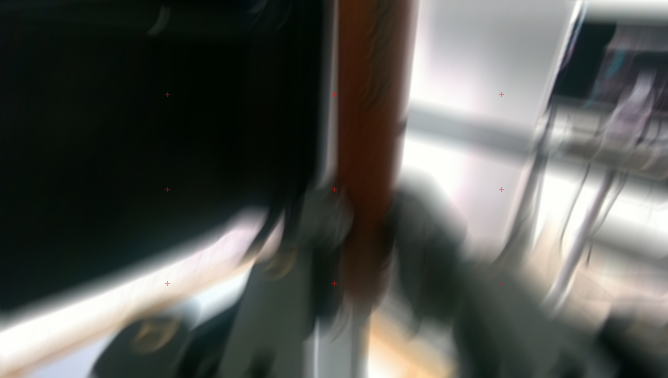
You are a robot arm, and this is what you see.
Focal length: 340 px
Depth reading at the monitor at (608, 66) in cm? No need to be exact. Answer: 113
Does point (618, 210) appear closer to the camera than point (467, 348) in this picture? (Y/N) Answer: N
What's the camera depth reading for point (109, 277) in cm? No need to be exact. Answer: 119
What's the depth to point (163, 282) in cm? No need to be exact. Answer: 143
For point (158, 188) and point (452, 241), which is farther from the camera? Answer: point (158, 188)
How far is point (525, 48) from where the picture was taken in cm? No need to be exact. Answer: 127
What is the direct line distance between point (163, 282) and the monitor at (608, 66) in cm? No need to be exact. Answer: 184
